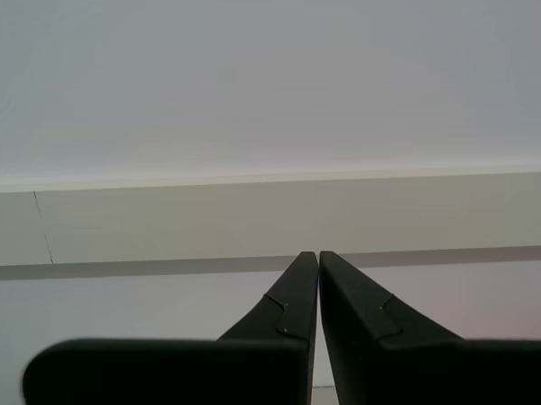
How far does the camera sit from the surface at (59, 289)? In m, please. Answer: Around 0.482 meters.
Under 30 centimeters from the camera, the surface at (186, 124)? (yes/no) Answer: No
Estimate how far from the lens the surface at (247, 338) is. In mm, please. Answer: 56 millimeters from the camera.
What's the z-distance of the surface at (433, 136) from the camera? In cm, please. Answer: 44.0 centimeters.
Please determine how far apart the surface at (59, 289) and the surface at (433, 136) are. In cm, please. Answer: Somewhere around 53.5 centimeters.
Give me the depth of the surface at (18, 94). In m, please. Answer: Around 0.408 meters.
